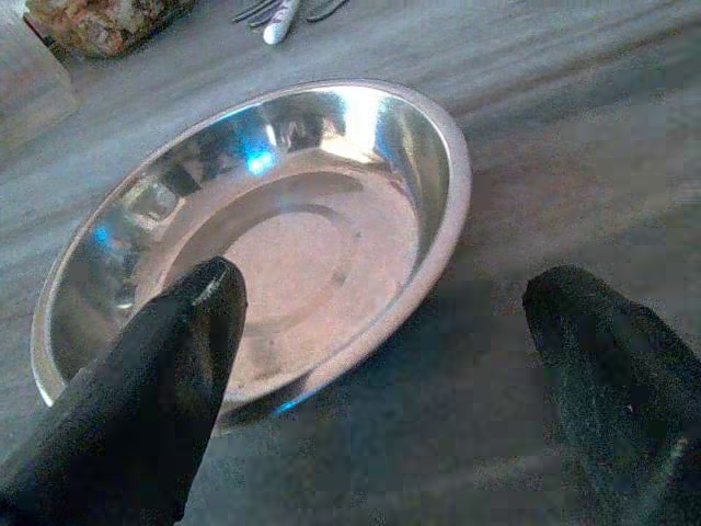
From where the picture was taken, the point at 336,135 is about 17 cm away.
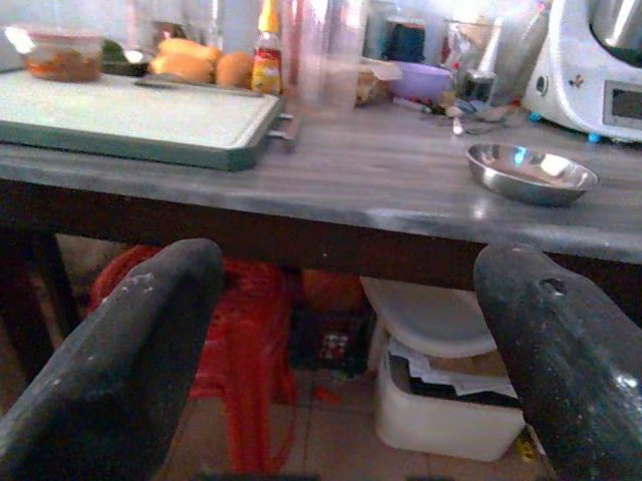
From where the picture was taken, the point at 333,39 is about 56 cm away.
